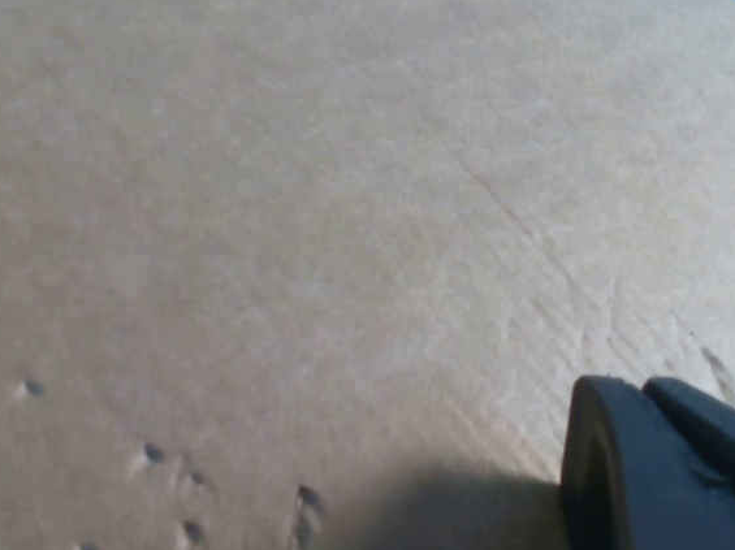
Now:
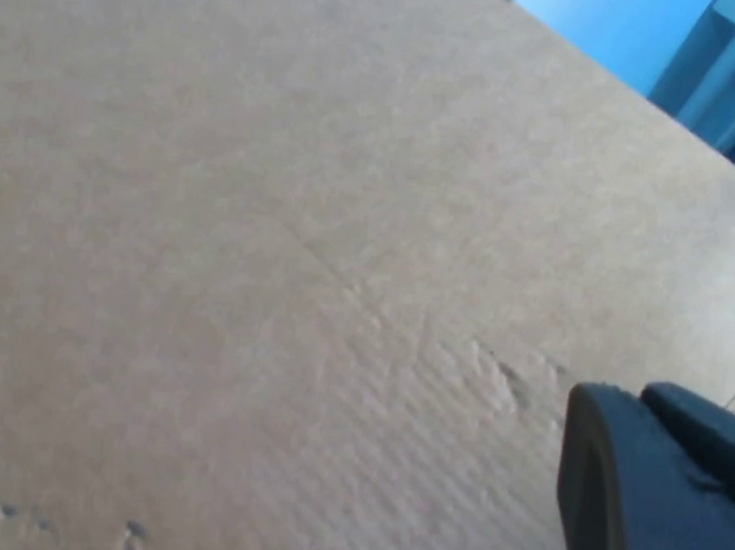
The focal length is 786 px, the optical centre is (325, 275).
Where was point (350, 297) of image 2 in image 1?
[531, 245]
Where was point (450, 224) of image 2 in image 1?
[632, 177]
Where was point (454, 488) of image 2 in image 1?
hidden
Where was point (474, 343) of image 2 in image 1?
[672, 320]
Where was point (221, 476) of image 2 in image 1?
[404, 443]
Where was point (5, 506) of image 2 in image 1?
[150, 448]
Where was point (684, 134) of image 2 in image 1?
out of view
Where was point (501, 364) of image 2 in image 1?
[703, 349]
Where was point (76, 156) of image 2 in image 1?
[217, 35]
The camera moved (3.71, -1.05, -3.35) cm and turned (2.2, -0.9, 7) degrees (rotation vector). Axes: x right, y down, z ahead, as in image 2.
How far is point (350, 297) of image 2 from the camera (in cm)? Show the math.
Same point in image 1: (531, 245)
Lens distortion: small
With the camera's turn undone = (531, 245) rotated by (-2.2, 0.9, -7) degrees = (541, 249)
Parallax in x = 541 - 350 = 191 px
Pixels from centre = 541 - 325 = 216 px
Depth = (focal length * move right - pixels from centre * move ahead) / parallax = (786 * 3.71 - 216 * (-3.35)) / 191 = (2916.06 - (-723.6)) / 191 = 3639.66 / 191 = 19.1 cm
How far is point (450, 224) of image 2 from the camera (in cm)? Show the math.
Same point in image 1: (632, 177)
Lens distortion: small
With the camera's turn undone = (632, 177) rotated by (-2.2, 0.9, -7) degrees = (632, 170)
Parallax in x = 632 - 450 = 182 px
Pixels from centre = 632 - 325 = 307 px
Depth = (focal length * move right - pixels from centre * move ahead) / parallax = (786 * 3.71 - 307 * (-3.35)) / 182 = (2916.06 - (-1028.45)) / 182 = 3944.51 / 182 = 21.7 cm
